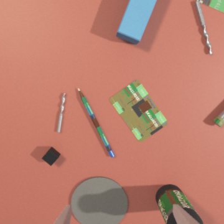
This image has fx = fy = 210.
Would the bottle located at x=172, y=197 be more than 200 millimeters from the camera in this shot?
yep
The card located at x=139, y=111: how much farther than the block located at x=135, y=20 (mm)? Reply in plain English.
That's about 50 millimeters.
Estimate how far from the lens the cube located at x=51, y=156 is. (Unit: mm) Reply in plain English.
Approximately 318 millimeters.
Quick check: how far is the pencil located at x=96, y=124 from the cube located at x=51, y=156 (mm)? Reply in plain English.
The distance is about 84 millimeters.
